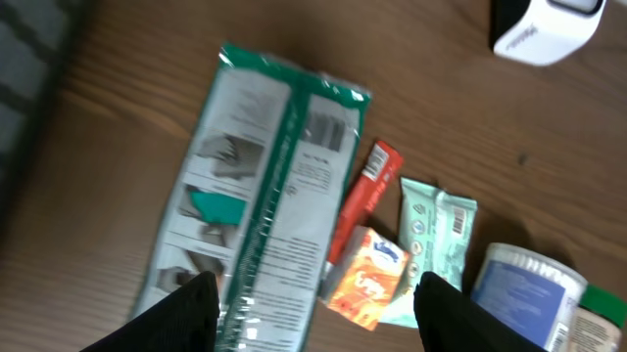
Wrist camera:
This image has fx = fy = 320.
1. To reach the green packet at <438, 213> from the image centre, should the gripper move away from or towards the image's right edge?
towards
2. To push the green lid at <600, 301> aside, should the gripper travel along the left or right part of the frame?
right
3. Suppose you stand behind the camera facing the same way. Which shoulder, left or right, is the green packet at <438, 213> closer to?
right
